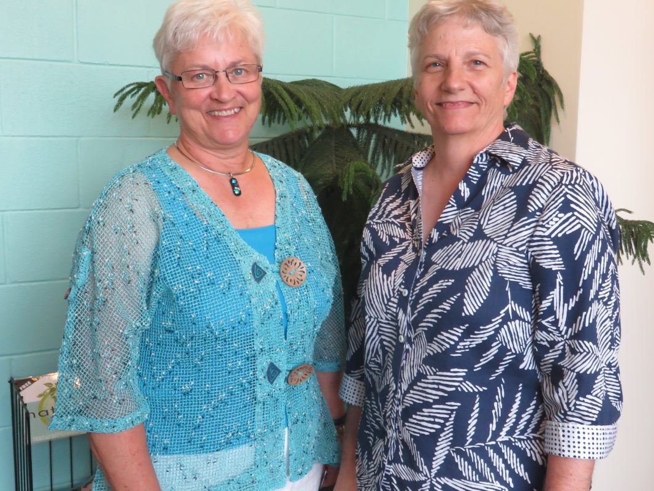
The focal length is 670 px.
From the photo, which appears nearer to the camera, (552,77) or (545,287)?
(545,287)

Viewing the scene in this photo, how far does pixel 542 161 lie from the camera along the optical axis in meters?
1.11

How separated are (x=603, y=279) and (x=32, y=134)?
1.61m

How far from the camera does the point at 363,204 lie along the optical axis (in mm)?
1679

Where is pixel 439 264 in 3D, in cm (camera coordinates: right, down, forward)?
(19, 3, 115)

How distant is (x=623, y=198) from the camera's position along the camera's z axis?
1.96 meters

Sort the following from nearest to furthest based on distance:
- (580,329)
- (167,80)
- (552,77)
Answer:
1. (580,329)
2. (167,80)
3. (552,77)

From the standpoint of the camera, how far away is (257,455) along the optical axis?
1263 mm

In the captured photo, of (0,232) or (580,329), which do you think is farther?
(0,232)

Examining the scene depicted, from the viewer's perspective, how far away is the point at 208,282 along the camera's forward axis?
119cm

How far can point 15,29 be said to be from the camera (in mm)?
1869

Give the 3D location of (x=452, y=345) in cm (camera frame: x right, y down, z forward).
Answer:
(21, 17, 111)

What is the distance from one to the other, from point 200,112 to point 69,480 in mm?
1444

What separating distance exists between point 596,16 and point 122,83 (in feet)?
4.51

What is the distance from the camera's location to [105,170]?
2051 mm

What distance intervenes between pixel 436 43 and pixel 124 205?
617 mm

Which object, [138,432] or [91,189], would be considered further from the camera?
[91,189]

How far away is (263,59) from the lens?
2.24m

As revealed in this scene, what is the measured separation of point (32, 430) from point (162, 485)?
86 cm

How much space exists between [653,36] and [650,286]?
753mm

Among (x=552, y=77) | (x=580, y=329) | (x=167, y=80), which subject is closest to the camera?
(x=580, y=329)

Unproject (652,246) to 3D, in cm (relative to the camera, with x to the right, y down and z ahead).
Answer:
(101, 0, 207)

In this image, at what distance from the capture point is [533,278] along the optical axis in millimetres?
1060
